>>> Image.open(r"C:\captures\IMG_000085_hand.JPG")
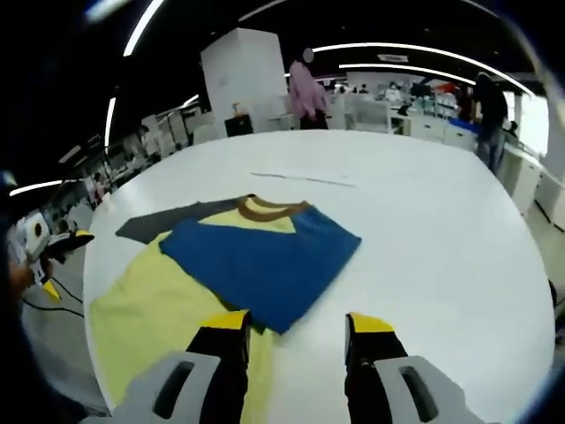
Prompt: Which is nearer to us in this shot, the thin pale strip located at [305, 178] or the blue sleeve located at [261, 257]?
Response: The blue sleeve.

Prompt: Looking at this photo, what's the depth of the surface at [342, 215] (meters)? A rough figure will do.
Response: Approx. 0.28 metres.

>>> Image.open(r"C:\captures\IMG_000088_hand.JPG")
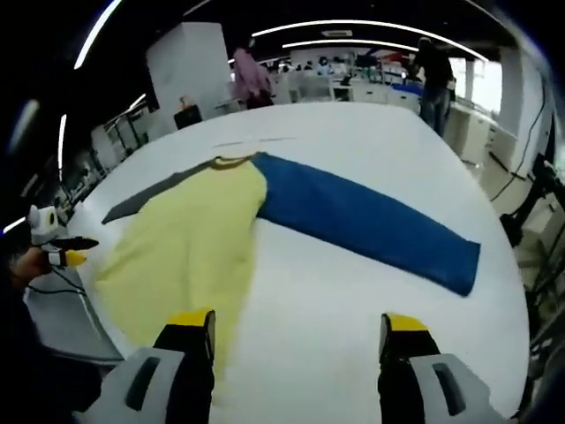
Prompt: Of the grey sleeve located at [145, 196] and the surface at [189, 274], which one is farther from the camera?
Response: The grey sleeve located at [145, 196].

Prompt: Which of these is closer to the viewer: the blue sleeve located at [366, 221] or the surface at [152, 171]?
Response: The blue sleeve located at [366, 221].

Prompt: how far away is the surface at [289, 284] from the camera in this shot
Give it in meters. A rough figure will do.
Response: Approx. 0.18 metres.

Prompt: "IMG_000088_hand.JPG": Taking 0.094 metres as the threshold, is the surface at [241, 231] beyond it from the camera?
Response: Yes.

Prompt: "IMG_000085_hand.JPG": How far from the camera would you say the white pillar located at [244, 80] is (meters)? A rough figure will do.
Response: Approx. 2.07 metres.

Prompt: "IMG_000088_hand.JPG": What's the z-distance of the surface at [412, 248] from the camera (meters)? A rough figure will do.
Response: Approx. 0.18 metres.

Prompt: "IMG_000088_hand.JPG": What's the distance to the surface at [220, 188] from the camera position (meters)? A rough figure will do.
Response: Approx. 0.32 metres.

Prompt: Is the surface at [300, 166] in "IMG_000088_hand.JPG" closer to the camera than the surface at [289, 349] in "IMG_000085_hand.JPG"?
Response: No.

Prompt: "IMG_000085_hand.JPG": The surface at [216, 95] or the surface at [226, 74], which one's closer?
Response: The surface at [226, 74].

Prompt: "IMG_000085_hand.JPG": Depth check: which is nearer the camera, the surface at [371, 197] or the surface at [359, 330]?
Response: The surface at [359, 330].

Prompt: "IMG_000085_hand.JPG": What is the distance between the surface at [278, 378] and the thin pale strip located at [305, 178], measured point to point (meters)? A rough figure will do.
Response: Approx. 0.38 metres.

